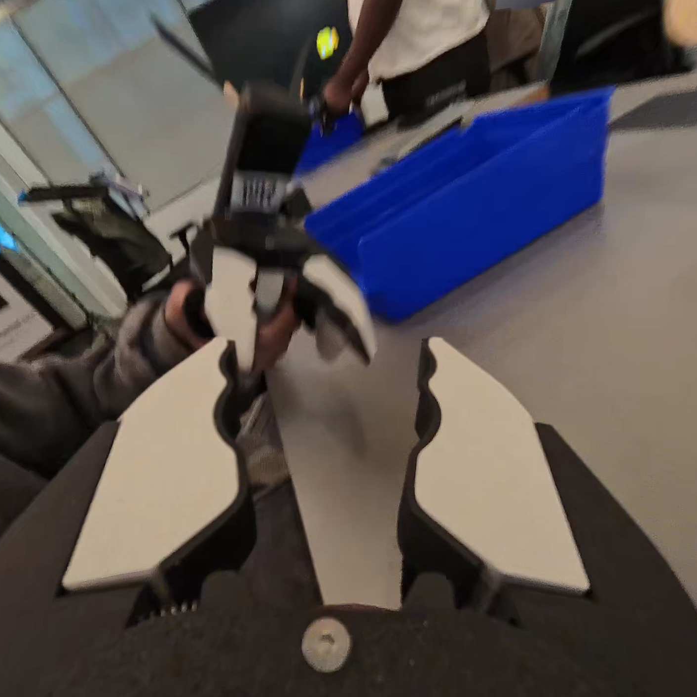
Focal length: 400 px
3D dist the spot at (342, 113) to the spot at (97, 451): 1516 millimetres.
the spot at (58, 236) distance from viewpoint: 4077 millimetres.
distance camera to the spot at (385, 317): 448 millimetres.
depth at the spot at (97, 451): 78 millimetres.
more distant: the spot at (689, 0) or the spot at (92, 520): The spot at (689, 0).
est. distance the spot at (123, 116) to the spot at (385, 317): 5123 millimetres.
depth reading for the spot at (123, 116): 4258 millimetres.
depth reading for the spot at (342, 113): 1370 millimetres.
